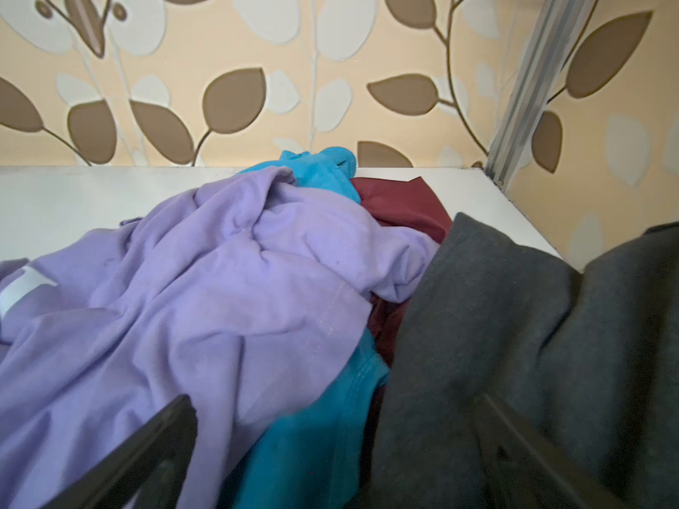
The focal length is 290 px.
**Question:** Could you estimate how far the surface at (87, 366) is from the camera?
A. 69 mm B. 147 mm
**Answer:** B. 147 mm

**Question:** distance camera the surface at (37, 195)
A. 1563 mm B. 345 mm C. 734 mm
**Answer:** B. 345 mm

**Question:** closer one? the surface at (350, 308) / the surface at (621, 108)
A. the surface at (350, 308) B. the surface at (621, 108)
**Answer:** A. the surface at (350, 308)

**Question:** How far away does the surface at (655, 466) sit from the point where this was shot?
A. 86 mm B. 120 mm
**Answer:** A. 86 mm

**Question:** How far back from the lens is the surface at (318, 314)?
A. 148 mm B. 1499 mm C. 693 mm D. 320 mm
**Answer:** A. 148 mm

